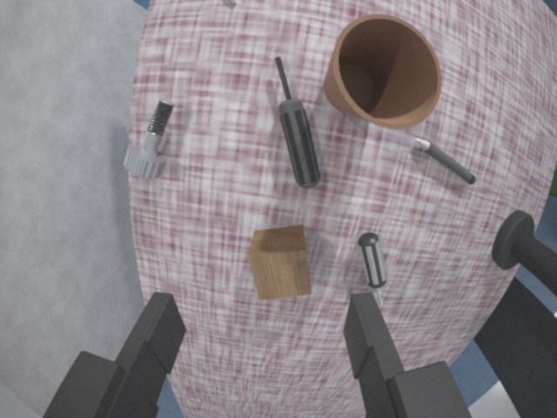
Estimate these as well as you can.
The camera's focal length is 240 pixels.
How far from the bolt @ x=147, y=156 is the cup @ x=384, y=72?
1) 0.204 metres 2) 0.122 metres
1
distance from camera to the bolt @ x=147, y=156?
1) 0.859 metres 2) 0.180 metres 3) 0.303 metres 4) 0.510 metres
2
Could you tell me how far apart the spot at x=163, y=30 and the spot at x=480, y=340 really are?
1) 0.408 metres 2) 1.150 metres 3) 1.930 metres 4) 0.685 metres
3
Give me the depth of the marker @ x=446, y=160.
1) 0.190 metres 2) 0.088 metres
1
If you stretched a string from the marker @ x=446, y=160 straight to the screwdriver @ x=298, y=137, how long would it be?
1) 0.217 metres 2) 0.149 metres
2
